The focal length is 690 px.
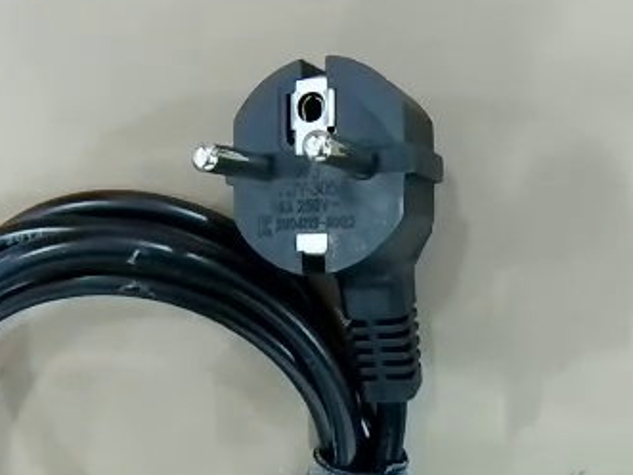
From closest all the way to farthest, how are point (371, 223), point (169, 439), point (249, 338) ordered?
point (371, 223) < point (249, 338) < point (169, 439)

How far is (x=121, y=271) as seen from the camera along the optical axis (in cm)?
13.5

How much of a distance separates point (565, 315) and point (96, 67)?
0.401ft

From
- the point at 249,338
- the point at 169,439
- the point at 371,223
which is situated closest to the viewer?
the point at 371,223

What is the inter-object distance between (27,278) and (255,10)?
73 millimetres

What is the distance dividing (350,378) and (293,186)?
1.88 inches

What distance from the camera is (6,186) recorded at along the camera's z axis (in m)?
0.145

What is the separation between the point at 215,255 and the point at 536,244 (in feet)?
0.244

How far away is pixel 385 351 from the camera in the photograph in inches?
5.39

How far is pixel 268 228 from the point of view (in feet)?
0.392

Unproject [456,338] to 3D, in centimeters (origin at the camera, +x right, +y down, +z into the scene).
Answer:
(3.3, 2.3, 16.0)

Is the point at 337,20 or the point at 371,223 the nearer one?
the point at 371,223

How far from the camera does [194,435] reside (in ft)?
0.524

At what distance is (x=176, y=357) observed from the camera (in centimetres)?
15.6

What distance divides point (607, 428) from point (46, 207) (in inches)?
5.88

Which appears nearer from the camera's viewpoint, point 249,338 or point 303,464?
point 249,338

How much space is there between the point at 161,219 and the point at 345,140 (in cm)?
4.8

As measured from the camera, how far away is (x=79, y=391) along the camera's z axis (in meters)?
0.156

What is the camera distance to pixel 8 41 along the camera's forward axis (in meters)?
0.138

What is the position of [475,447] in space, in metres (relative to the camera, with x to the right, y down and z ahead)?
(0.040, 0.053, 0.166)

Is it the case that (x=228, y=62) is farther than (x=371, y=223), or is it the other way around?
(x=228, y=62)

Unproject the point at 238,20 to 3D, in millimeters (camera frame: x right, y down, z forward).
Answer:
(-17, -46, 142)

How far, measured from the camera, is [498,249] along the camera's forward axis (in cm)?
15.6
